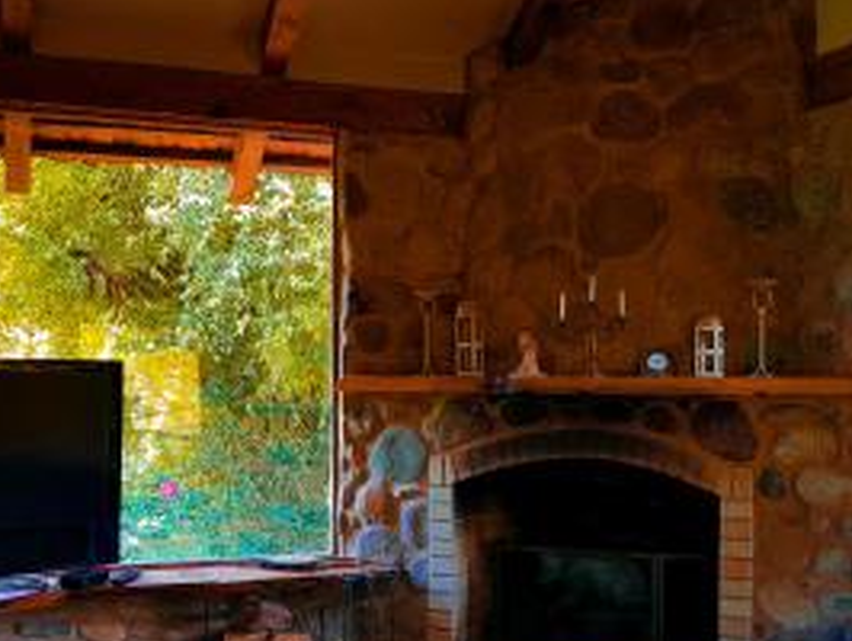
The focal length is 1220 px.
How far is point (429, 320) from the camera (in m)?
4.883
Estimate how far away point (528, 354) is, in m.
4.654
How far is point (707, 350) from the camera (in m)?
4.543
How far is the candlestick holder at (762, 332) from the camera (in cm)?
452.3
